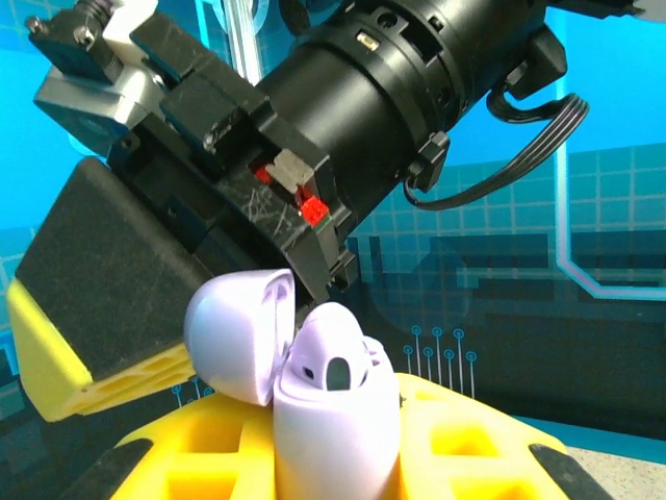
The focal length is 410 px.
the purple charging case located at x=333, y=426 camera range - 5.8 centimetres
depth at the point at x=1, y=339 - 42.9 centimetres
foreground pick, the point at x=605, y=43 vs the point at x=285, y=358 - The point at x=285, y=358
the point at x=366, y=36 camera depth - 11.6 centimetres
distance camera to the point at x=374, y=444 - 5.9 centimetres
